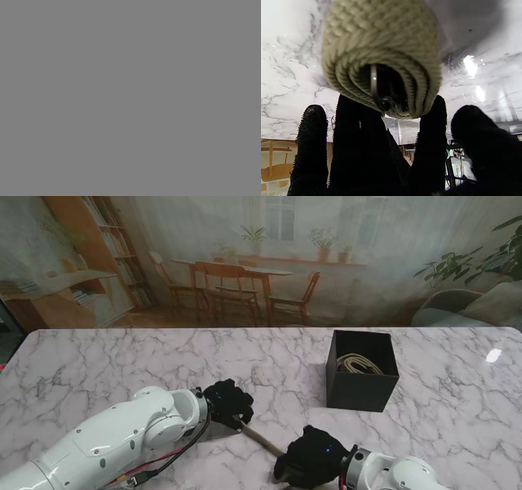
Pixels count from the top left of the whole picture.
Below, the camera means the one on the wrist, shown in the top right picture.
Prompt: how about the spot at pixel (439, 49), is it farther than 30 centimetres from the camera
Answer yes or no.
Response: no

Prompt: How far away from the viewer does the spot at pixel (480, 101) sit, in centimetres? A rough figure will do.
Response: 23 centimetres

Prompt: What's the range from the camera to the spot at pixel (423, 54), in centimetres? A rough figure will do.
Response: 7 centimetres

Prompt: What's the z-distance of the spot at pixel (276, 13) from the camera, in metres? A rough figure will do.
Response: 0.07 metres

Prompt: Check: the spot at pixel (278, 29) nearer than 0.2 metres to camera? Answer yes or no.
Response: yes

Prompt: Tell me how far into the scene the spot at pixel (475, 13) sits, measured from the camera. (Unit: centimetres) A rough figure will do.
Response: 8 centimetres

